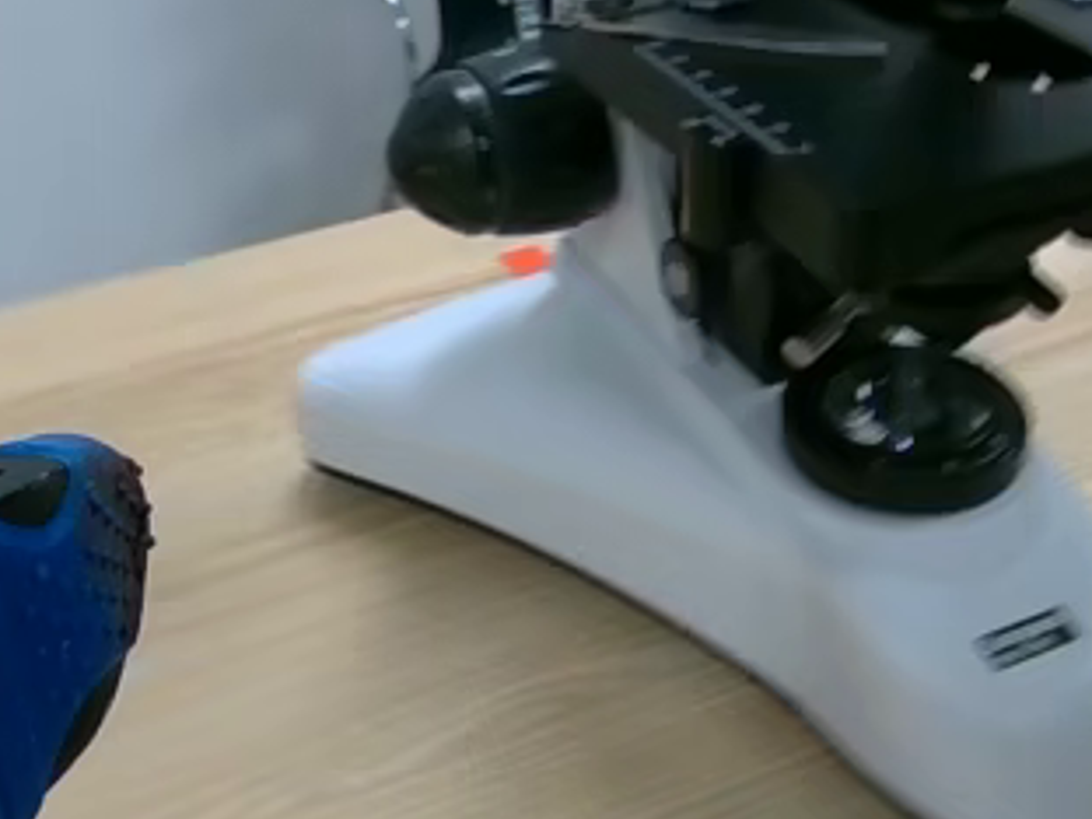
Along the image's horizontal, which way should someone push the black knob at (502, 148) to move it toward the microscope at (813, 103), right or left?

Right

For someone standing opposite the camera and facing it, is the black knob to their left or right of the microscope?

Right

